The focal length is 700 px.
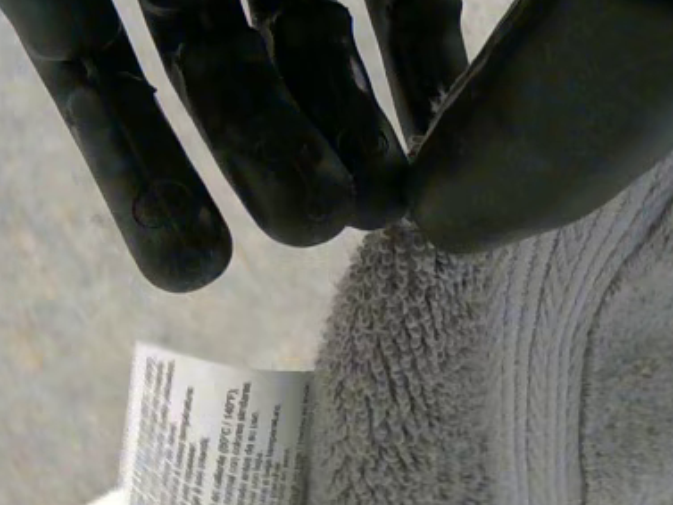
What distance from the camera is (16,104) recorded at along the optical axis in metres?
0.577

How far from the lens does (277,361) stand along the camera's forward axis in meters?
0.689

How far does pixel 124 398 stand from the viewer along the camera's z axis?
63.5 centimetres

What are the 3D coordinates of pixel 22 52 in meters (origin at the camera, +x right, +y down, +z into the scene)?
(-0.246, -0.157, 0.574)

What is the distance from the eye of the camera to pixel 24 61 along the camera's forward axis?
0.576 metres

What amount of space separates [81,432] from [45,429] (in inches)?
1.14

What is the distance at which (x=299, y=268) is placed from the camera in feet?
2.263

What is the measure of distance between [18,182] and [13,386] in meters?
0.169

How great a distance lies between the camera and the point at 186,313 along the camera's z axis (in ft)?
2.131

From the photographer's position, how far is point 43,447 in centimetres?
61.1

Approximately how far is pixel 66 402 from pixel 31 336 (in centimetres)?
6.5

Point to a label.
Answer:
[211, 470]

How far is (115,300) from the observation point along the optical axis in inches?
24.52

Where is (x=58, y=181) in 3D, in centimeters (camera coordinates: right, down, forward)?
(-22.8, -5.8, 59.5)
